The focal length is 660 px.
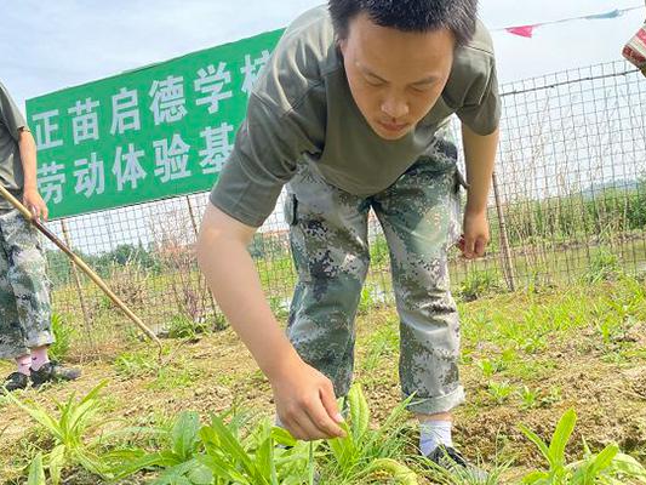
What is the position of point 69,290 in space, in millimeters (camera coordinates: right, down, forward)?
(-2314, 437, 6020)

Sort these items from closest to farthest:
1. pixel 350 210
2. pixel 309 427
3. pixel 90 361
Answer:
pixel 309 427
pixel 350 210
pixel 90 361

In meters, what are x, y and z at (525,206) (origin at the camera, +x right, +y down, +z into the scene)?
(1.68, -0.30, 5.45)

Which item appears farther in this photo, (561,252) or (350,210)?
(561,252)

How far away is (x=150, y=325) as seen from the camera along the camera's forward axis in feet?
19.9

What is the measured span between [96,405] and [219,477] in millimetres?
871

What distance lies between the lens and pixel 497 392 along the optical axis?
218 cm

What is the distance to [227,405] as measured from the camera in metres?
2.77

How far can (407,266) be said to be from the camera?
6.13 ft

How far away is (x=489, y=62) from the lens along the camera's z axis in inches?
62.2

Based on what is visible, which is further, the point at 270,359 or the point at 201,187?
the point at 201,187

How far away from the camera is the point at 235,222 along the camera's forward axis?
1.31m

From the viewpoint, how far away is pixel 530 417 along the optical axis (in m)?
1.97

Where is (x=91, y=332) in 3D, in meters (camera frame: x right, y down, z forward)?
(-1.97, 0.77, 5.62)

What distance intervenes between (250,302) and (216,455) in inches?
18.5

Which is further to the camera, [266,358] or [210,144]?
[210,144]

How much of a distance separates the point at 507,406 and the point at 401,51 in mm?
1383

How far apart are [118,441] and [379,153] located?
1208 mm

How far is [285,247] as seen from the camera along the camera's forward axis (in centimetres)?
585

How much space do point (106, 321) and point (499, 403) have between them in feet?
14.4

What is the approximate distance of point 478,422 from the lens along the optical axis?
202cm

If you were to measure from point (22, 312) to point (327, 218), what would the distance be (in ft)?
8.17

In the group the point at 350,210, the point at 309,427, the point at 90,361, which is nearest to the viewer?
the point at 309,427
